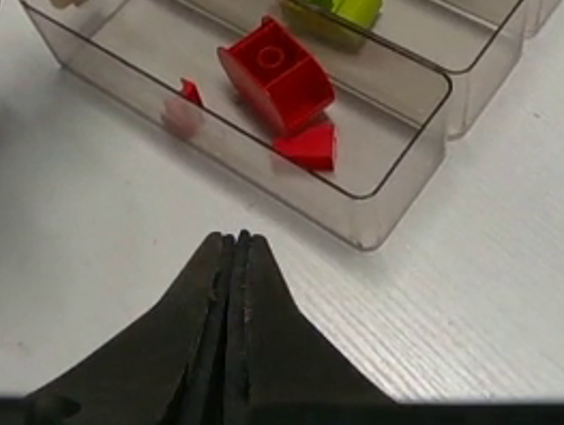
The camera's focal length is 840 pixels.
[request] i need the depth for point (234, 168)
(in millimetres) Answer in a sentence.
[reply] It's about 451 mm away.
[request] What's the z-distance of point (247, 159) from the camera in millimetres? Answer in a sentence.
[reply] It's roughly 423 mm from the lens.
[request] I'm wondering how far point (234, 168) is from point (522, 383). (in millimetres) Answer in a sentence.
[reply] My estimate is 180 mm.
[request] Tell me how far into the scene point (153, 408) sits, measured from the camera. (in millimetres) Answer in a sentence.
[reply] I'd estimate 77 mm.
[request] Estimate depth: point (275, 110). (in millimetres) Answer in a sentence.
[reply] It's about 428 mm away.
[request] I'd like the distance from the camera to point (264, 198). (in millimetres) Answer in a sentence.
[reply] I'd say 444 mm.
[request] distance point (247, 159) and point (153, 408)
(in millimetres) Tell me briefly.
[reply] Somewhere around 350 mm.
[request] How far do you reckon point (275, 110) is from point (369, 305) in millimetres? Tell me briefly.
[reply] About 108 mm apart.
